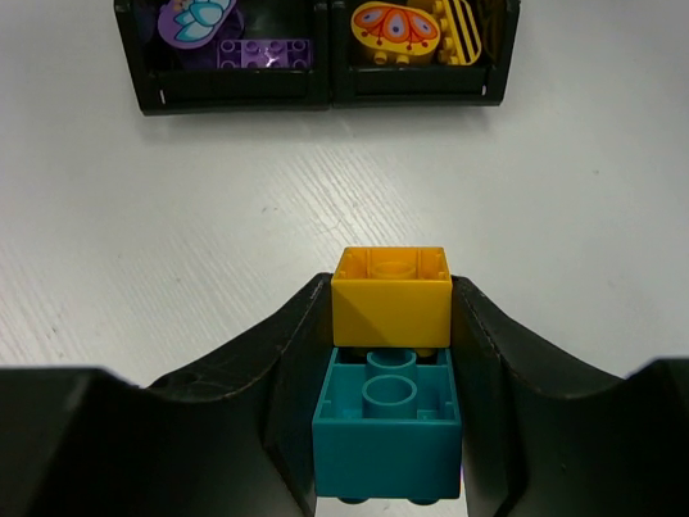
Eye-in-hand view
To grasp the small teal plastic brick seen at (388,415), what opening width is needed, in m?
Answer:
roughly 0.030 m
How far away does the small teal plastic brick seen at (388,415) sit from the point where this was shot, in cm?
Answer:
roughly 10.6 cm
